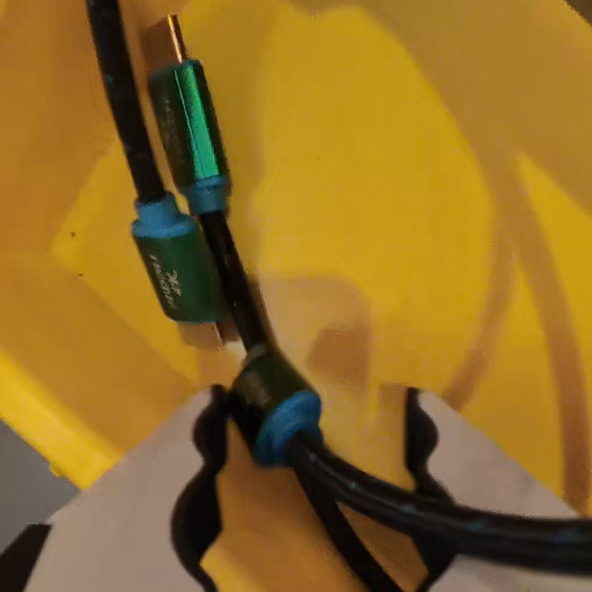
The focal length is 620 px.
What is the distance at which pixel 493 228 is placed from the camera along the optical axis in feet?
0.528

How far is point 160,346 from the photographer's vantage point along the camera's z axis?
0.626ft

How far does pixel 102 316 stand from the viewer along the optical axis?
0.617 ft

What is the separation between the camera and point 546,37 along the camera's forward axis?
0.155 metres

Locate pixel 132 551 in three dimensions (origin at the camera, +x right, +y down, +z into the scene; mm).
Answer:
(-23, 37, 82)

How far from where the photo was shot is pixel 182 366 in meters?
0.189

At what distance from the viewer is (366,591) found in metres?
0.155

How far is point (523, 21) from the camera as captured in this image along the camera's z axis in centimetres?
15.7

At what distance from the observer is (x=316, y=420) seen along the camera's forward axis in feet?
0.428

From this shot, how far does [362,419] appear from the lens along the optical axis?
0.174 meters
